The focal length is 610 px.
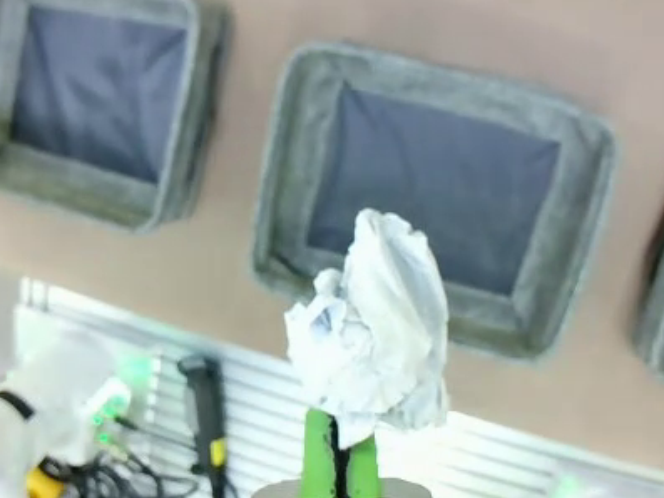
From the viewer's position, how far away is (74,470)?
897mm

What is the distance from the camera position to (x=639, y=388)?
576mm

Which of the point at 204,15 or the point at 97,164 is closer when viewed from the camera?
the point at 204,15

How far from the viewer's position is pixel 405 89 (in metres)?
0.544

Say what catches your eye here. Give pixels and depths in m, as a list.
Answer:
- crumpled white paper ball (377, 318): 0.139 m

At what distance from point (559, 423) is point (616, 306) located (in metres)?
0.138

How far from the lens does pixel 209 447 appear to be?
0.818 meters

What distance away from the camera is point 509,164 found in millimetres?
546

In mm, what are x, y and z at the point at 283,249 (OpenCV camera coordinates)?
(-46, 1, 591)

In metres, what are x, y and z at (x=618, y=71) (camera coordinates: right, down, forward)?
(0.263, -0.165, 0.510)

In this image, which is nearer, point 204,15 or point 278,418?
point 204,15

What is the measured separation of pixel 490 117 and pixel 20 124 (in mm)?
499

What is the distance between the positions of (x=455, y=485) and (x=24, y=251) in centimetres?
64.4

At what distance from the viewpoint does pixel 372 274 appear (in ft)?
0.466

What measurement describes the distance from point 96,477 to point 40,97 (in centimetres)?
61.1

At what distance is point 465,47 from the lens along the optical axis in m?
0.532

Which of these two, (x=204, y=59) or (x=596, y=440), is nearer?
(x=204, y=59)

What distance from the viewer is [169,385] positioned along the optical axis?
0.828 metres
